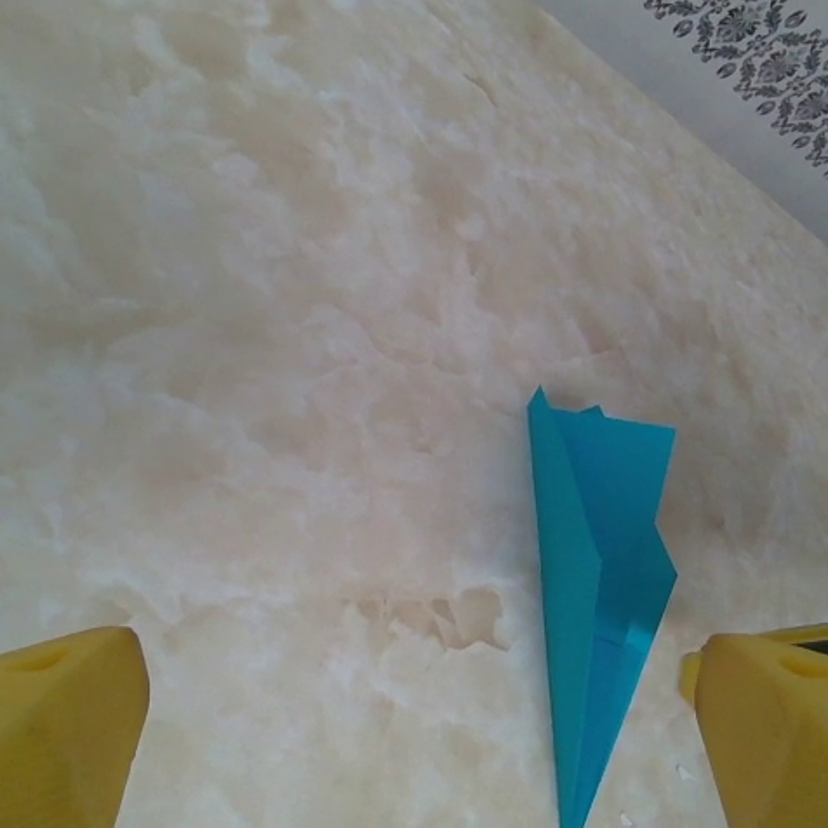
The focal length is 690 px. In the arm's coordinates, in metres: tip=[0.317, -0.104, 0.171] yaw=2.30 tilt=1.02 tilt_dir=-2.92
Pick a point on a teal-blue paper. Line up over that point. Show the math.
Teal-blue paper: at (599, 467)
Going straight down, the gripper lands at: (106, 679)
Error right in the image ≈ 0.203 m
Error up in the image ≈ 0.100 m
Image right, in the arm's axes = (cos(yaw), sin(yaw)) = (cos(2.30), sin(2.30)) = (-0.666, 0.746)
Image up, in the arm's axes = (-sin(yaw), cos(yaw)) = (-0.746, -0.666)
Move = error right × image right + error up × image up = 0.203 × (-0.666, 0.746) + 0.100 × (-0.746, -0.666) = (-0.210, 0.085) m
Target = tip + move = (0.317, -0.104) + (-0.210, 0.085) = (0.107, -0.019) m
Distance to move = √((-0.210)² + 0.085²) = 0.227 m
Already lined up (within 0.02 m)? 0.227 ≥ 0.02, so no
